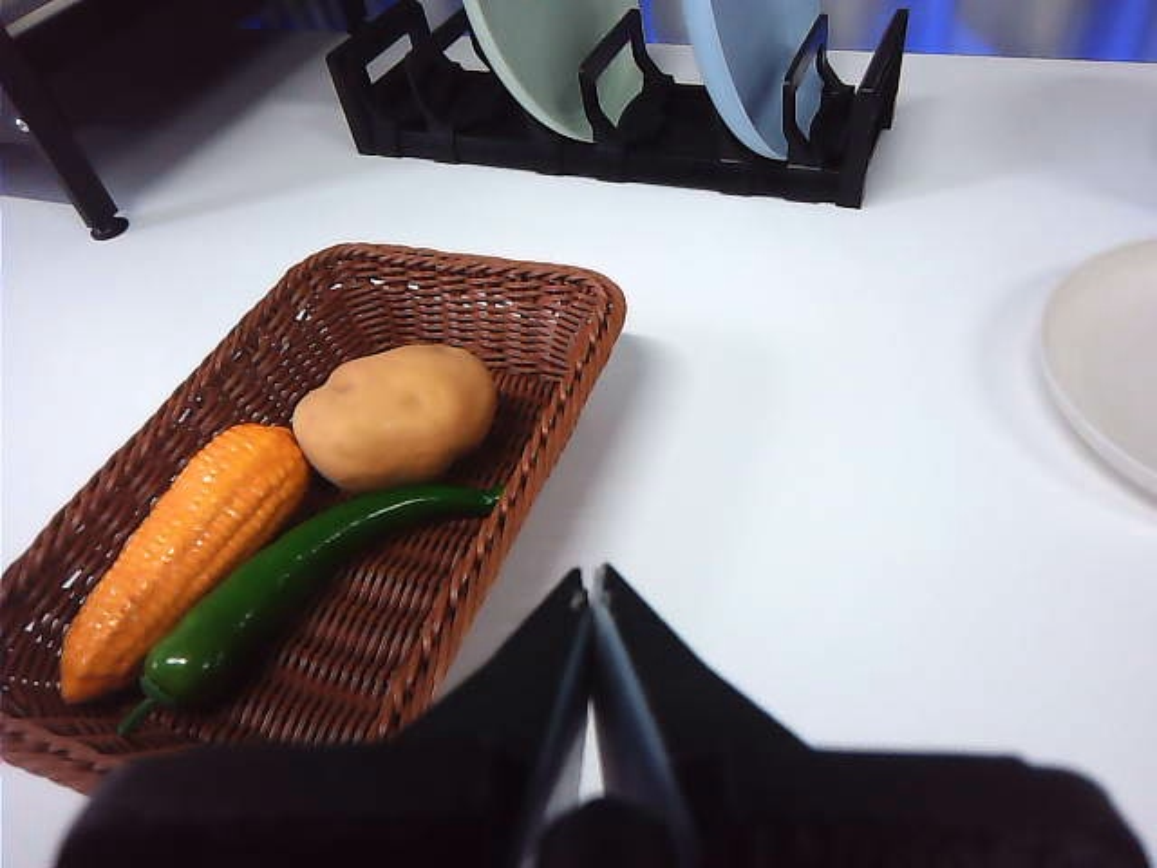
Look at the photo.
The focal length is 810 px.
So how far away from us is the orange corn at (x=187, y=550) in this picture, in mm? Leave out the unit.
334
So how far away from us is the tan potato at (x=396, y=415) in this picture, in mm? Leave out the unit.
355
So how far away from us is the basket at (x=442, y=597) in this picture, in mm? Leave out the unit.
292
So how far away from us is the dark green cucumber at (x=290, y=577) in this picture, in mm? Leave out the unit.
335
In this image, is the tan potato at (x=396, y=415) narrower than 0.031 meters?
No
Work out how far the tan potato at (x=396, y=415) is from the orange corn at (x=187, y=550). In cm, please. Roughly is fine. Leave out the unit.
10
